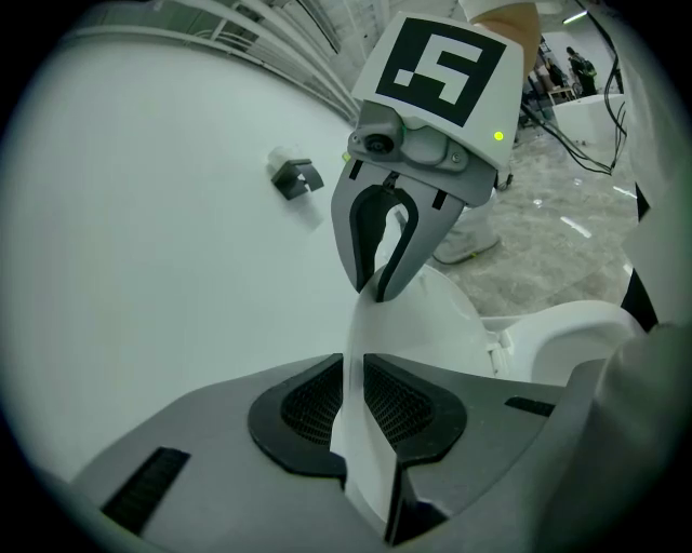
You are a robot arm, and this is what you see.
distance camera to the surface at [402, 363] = 9 cm.
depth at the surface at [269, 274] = 39 cm.
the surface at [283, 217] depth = 51 cm.
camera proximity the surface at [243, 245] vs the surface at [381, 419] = The surface at [381, 419].
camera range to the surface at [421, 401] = 6 cm.
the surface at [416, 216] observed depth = 10 cm.
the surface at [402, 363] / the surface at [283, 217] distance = 54 cm.
